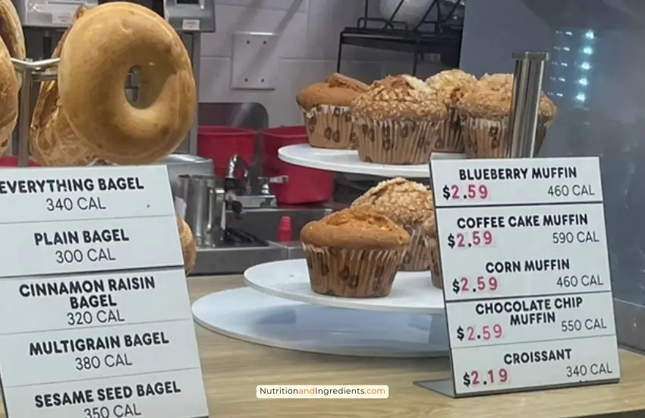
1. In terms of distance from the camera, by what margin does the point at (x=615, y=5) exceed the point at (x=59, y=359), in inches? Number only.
18.1
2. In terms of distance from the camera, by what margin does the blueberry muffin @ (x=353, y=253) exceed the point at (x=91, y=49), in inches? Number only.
11.1
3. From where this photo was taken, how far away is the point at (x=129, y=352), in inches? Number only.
45.3
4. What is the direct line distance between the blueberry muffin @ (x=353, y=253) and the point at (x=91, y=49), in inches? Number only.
14.7
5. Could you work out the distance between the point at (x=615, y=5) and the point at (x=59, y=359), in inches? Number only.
28.3
